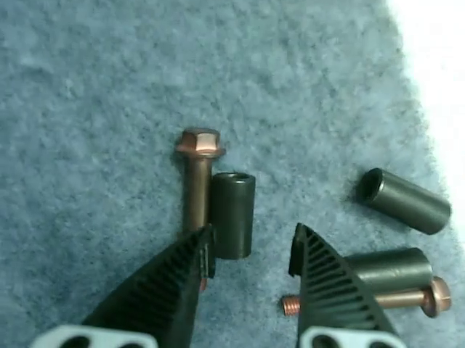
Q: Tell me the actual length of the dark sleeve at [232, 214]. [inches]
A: 1.5
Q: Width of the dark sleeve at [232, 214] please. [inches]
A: 0.7
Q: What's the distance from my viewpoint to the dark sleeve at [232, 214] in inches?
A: 5.3
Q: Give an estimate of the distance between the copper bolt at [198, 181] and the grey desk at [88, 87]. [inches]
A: 2.4
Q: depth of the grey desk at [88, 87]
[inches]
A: 5.4
